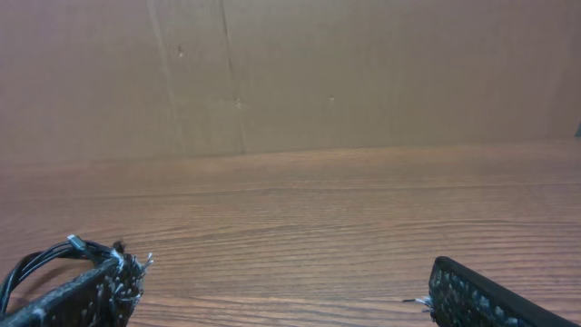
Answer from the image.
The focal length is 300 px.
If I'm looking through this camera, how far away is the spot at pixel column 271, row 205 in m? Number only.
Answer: 0.457
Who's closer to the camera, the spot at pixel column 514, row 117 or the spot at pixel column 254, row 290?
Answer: spot at pixel column 254, row 290
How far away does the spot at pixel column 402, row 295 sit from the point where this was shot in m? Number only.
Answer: 0.291
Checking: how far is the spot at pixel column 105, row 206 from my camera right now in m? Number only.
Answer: 0.506
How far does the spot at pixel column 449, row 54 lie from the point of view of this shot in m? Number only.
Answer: 0.524
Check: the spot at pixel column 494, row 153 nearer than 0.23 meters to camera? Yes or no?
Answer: No.
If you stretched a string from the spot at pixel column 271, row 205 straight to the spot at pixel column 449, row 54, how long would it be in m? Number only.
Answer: 0.414
